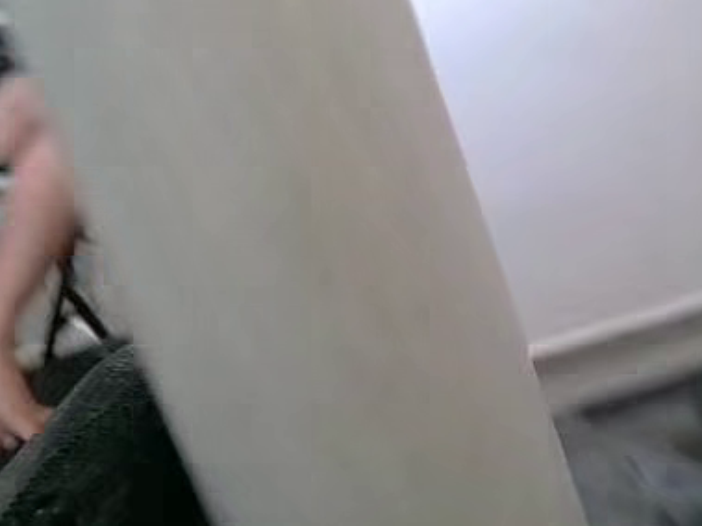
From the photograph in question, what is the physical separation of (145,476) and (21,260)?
0.954 metres

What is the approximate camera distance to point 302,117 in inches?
2.30

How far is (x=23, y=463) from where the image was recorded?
0.070 meters

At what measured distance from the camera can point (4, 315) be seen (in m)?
0.949

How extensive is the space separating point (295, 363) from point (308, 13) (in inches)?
1.07

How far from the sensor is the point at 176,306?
0.062 m

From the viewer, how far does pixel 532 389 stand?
6.5cm

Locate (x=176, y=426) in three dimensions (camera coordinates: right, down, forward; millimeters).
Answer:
(-15, 14, 67)

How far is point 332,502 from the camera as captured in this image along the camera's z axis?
61 mm

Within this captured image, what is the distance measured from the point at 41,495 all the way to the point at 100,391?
1.3 cm

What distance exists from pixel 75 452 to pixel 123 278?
0.017 meters

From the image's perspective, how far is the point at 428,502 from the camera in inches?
2.37

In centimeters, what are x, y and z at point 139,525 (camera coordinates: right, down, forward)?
(-1.9, 2.4, 7.1)

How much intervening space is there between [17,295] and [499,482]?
3.215 ft

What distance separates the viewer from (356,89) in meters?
0.059

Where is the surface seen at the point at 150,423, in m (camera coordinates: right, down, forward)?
(-0.019, 0.015, 0.073)

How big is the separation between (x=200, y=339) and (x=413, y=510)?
22 mm

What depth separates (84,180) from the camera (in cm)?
6.3
